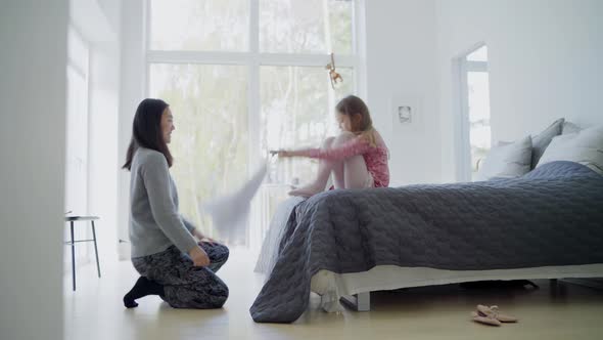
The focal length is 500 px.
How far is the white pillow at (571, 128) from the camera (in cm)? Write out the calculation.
Edges: (561, 132), (582, 128)
Physical span ≈ 13.1 cm
Span in the image = √((582 - 561)² + (132 - 128)²) = 21 px
Depth = focal length · physical span / span in the image = 500 · 13.1 / 21 = 311.9 cm
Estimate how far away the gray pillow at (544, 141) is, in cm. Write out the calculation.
Edges: (564, 118), (530, 161)
Physical span ≈ 35.5 cm
Span in the image = √((564 - 530)² + (161 - 118)²) = 55 px
Depth = focal length · physical span / span in the image = 500 · 35.5 / 55 = 322.7 cm
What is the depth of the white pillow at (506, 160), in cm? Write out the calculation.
Edges: (475, 175), (531, 158)
Physical span ≈ 38.5 cm
Span in the image = √((531 - 475)² + (175 - 158)²) = 59 px
Depth = focal length · physical span / span in the image = 500 · 38.5 / 59 = 326.3 cm
